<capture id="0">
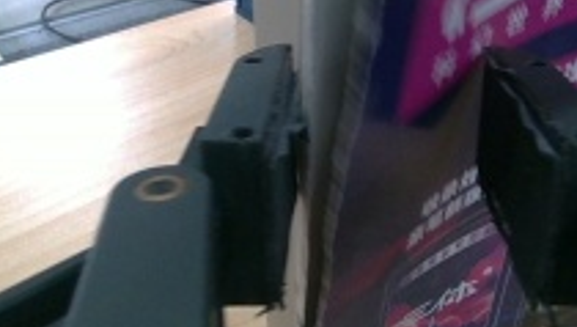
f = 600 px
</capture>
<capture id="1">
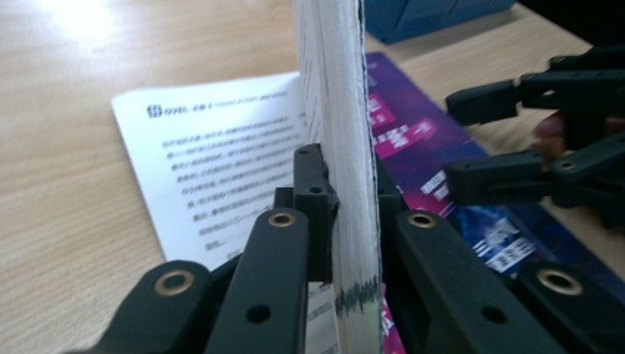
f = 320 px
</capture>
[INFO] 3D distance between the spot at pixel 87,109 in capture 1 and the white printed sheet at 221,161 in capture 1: 7 centimeters
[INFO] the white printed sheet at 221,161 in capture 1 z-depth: 15 centimeters
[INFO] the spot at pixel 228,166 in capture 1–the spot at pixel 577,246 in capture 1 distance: 18 centimeters
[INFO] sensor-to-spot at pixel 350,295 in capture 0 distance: 14 centimeters
